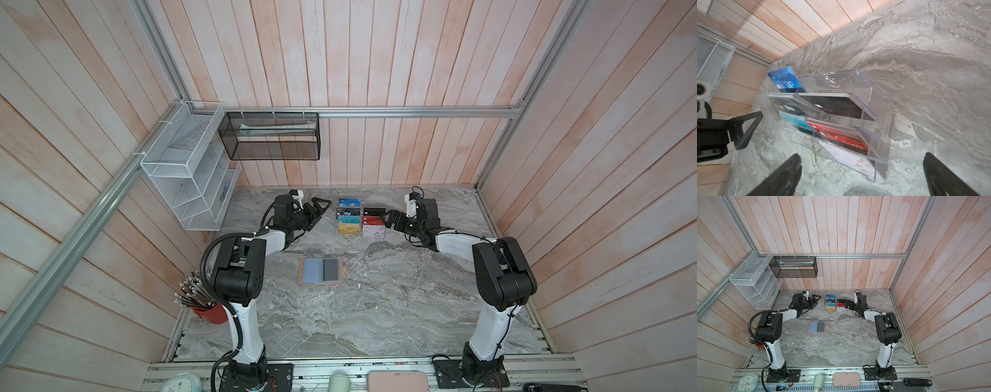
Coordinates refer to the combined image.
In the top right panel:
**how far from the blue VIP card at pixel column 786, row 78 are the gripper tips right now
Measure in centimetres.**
15.8 centimetres

